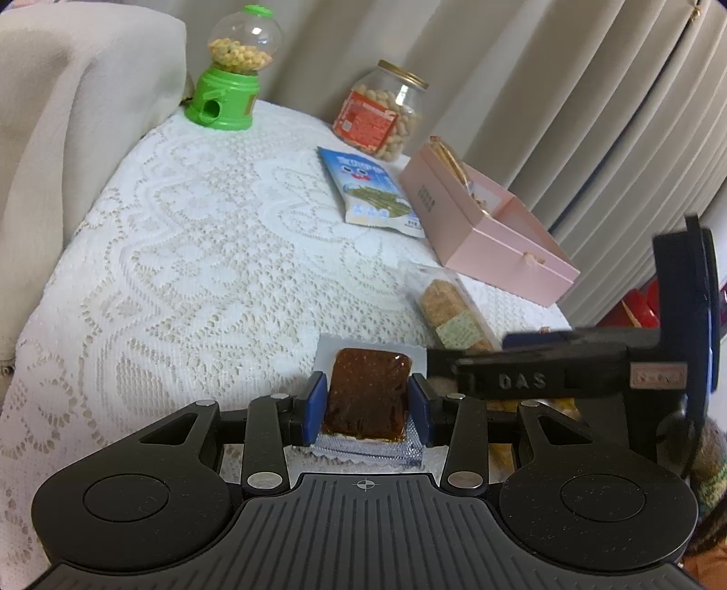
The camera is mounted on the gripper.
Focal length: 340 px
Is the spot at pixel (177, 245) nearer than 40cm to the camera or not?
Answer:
yes
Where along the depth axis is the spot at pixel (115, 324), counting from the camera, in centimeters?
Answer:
Approximately 13.4cm.
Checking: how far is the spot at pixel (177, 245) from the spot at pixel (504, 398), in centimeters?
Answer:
Estimated: 20.8cm.
